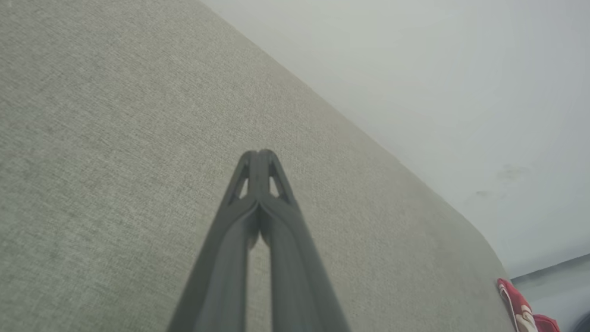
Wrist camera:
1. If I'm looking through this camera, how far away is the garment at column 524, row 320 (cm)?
approximately 48.5 centimeters
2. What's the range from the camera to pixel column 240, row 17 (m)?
approximately 0.578 meters
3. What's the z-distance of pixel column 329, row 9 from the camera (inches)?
approximately 22.0 inches
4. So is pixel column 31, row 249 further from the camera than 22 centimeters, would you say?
no
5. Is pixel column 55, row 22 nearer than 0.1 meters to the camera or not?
no
